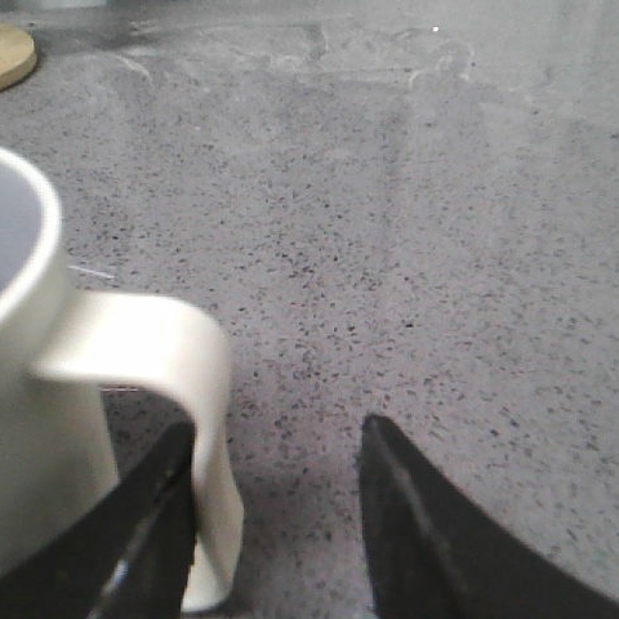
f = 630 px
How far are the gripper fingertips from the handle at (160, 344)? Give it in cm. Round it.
4 centimeters
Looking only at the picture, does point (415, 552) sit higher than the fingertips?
no
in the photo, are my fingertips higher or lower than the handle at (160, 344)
lower
